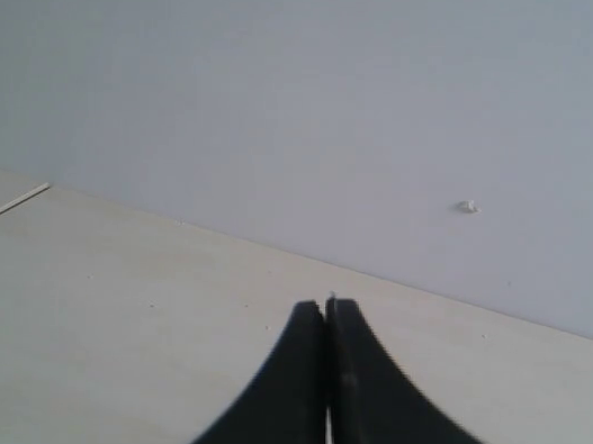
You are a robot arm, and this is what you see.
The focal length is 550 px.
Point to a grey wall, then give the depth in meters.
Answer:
(297, 83), 0.573m
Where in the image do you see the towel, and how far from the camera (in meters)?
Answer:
I can't find the towel in this picture.
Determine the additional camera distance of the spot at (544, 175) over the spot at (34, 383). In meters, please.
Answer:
0.152m.
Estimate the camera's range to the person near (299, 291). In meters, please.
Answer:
This image doesn't seem to have a person in it.
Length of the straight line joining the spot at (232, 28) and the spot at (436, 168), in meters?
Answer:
0.258m.
